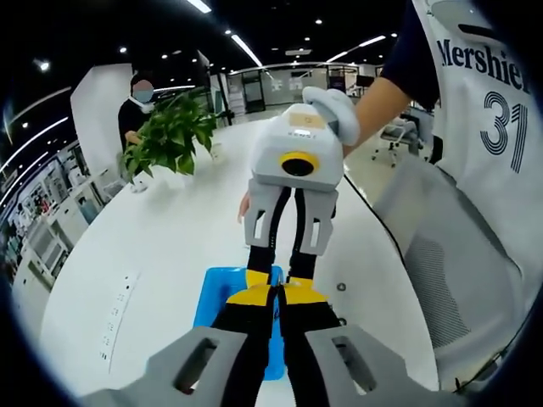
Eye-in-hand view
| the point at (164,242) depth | 39.8 centimetres |
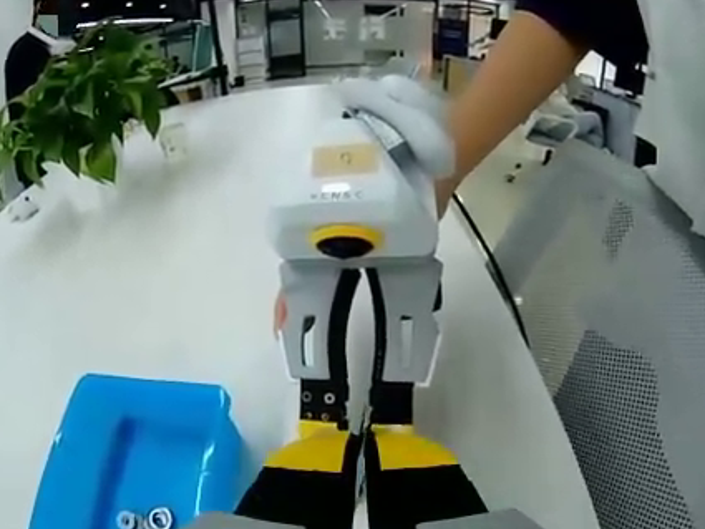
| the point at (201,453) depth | 19.7 centimetres |
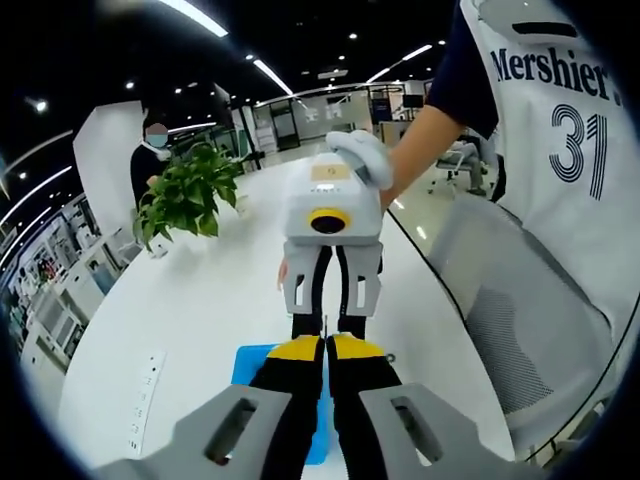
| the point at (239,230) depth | 72.8 centimetres |
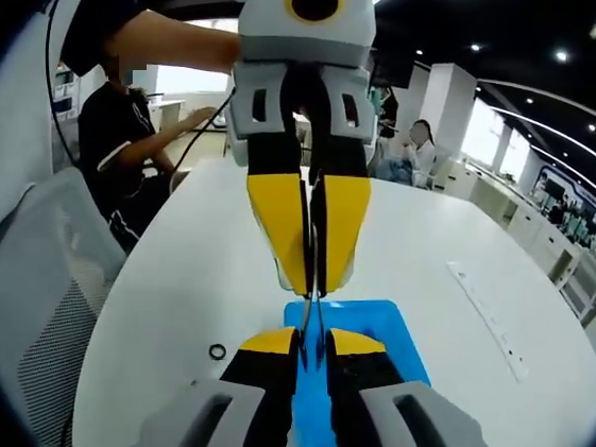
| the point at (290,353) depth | 8.1 centimetres |
